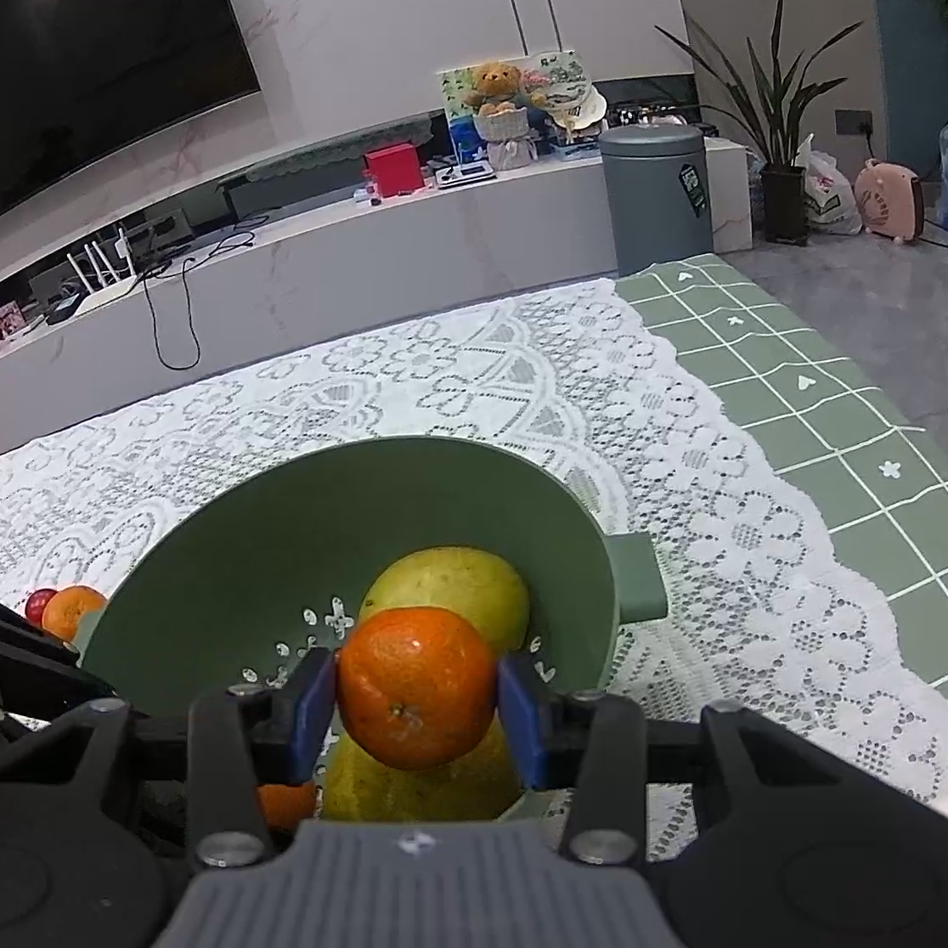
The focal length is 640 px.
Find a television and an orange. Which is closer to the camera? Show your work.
Television: pixel (99, 43), depth ≈ 116.2 cm
Orange: pixel (416, 668), depth ≈ 13.9 cm
Comparison: 13.9 < 116.2
Answer: orange
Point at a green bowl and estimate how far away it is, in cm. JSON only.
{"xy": [265, 577], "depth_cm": 28.7}
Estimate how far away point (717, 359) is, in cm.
40.1
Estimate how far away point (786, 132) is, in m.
1.298
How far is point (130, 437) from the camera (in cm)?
54.8
